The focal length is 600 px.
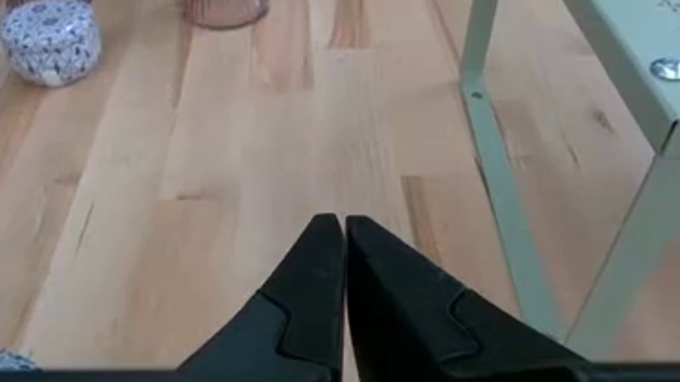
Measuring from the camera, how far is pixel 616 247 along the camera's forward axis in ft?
0.611

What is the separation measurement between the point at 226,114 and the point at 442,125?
0.431ft

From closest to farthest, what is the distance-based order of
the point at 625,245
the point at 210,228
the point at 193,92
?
the point at 625,245 → the point at 210,228 → the point at 193,92

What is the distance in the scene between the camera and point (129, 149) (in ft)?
1.129

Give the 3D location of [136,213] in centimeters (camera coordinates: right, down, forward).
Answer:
(-10.7, 1.2, 31.0)

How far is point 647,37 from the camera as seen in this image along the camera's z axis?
0.181m

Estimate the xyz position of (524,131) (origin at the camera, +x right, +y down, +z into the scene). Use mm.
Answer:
(108, -36, 360)

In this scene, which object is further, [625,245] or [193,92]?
[193,92]

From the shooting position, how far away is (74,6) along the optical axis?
1.247 ft

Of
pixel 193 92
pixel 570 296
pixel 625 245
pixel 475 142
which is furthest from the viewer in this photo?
pixel 193 92

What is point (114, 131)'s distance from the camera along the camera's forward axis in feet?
1.163

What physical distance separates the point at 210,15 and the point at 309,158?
0.167 meters

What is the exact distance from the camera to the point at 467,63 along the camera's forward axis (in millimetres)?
387

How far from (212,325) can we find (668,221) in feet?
0.590

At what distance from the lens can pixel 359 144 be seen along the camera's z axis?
0.350 metres

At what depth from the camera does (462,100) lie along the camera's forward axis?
1.252 ft

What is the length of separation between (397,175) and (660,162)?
0.586 feet

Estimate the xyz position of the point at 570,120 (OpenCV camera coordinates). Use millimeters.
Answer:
(138, -43, 368)

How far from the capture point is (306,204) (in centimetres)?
31.6

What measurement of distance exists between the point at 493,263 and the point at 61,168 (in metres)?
0.239

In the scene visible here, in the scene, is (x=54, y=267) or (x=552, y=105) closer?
(x=54, y=267)

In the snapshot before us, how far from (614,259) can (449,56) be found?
0.253 metres

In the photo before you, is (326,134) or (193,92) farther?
(193,92)
